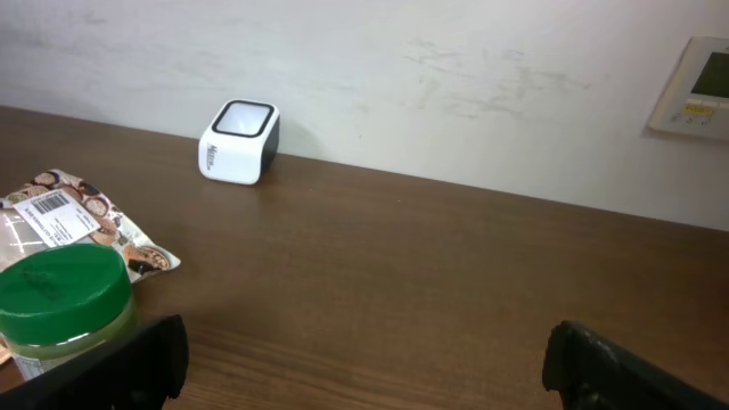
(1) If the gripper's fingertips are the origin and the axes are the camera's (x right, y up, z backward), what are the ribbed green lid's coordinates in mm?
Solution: -174, -14, -122
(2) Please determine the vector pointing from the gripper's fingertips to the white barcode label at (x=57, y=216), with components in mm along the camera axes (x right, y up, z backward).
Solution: -280, 23, -242
